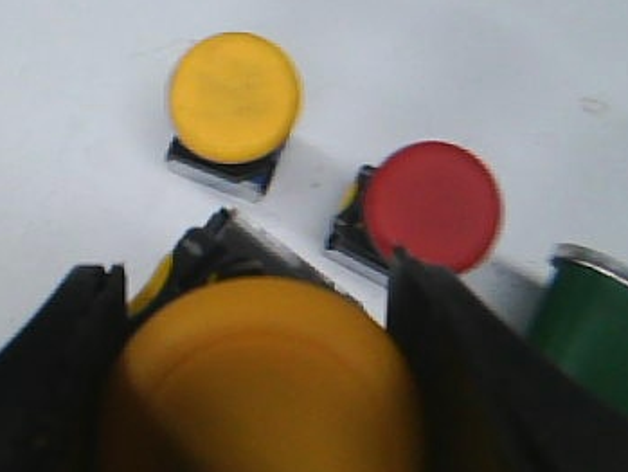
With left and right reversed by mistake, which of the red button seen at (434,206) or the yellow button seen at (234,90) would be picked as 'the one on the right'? the yellow button
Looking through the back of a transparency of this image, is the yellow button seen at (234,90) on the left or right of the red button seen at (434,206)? right
